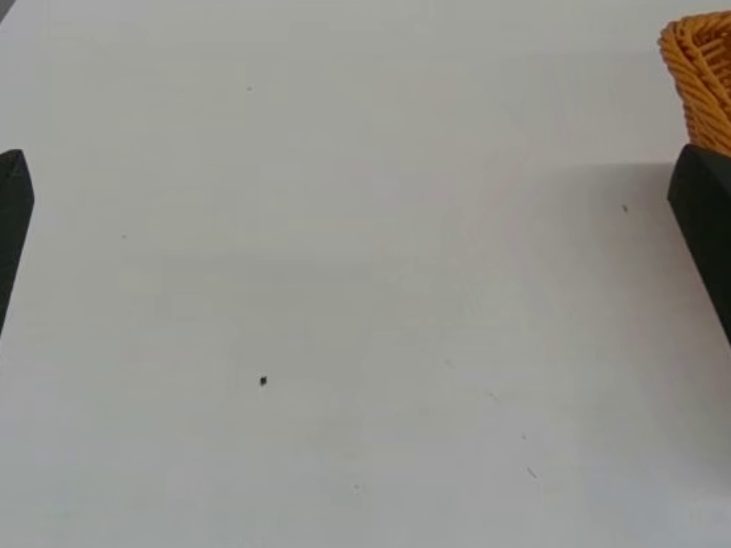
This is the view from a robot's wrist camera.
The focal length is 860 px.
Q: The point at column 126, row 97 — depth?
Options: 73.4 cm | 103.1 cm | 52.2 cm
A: 52.2 cm
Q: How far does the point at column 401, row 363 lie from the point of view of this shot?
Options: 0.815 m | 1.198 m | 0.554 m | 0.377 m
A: 0.377 m
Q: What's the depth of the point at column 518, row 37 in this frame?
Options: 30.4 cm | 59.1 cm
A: 59.1 cm
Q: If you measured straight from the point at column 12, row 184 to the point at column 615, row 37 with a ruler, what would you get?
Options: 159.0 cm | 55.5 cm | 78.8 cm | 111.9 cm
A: 55.5 cm
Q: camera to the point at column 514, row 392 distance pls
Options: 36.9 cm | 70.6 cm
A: 36.9 cm
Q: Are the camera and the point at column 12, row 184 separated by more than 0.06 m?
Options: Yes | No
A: Yes
